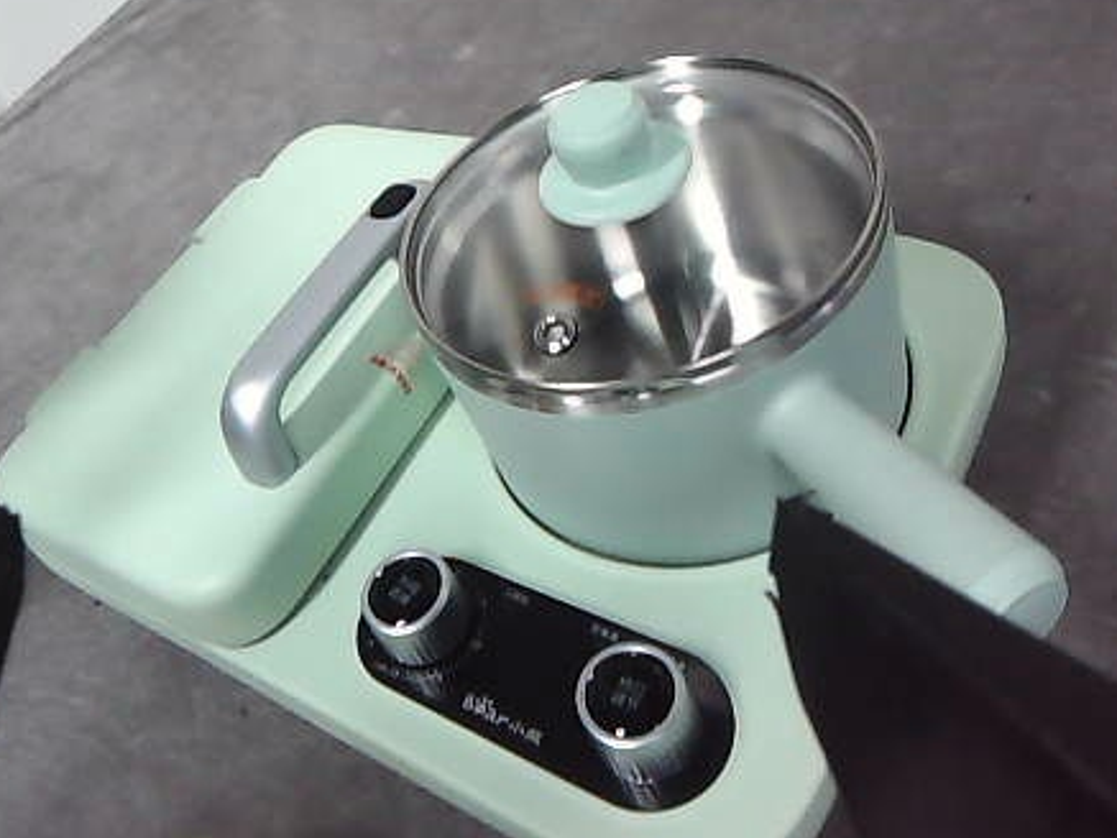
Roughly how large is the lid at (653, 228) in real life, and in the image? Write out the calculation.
Actual size ~ 15.5 cm
Edges: (417, 310), (878, 151)
Apparent size = sqrt((878 - 417)**2 + (310 - 151)**2) = 488 px
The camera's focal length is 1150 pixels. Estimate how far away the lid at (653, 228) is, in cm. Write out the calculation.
Depth = focal length * actual size / apparent size = 1150 * 15.5 / 488 = 36.5 cm
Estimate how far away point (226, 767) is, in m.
0.453
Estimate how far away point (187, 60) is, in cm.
92.8
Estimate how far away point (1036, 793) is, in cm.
7.9
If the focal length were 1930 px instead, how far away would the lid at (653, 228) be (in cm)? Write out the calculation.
Depth = focal length * actual size / apparent size = 1930 * 15.5 / 488 = 61.3 cm
